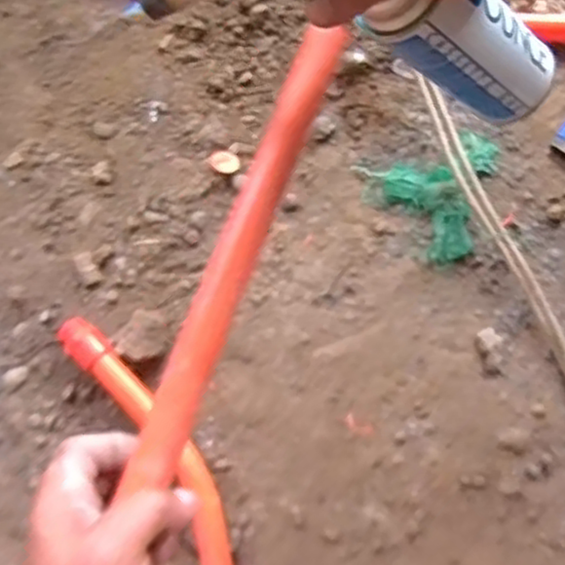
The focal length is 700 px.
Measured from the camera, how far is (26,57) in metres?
0.77

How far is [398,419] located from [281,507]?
13.7cm

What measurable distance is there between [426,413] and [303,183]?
0.26 meters

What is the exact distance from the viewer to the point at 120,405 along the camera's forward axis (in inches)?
26.82

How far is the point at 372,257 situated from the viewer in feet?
2.31

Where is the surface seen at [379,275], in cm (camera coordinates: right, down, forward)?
(9.7, -0.7, 70.1)

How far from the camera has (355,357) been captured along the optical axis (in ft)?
2.24

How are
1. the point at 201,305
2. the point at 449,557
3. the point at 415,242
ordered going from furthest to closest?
the point at 415,242
the point at 449,557
the point at 201,305

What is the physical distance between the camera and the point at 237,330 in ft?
2.26

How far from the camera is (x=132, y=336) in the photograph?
68.5 cm

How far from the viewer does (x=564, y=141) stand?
0.70 m

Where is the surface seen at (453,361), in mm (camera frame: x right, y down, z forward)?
(166, 77, 680)

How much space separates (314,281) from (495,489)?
257 mm

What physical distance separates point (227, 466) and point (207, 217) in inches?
9.71

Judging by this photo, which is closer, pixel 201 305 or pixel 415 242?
pixel 201 305

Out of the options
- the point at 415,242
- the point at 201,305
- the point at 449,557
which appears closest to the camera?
the point at 201,305

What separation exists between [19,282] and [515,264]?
498 millimetres

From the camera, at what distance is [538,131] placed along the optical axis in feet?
2.36

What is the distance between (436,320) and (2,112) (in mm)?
509

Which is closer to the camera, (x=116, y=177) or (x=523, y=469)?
(x=523, y=469)

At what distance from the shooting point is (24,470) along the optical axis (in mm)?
676

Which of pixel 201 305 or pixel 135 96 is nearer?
pixel 201 305

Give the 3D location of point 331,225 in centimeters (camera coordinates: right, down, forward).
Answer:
(5.0, -5.8, 71.3)
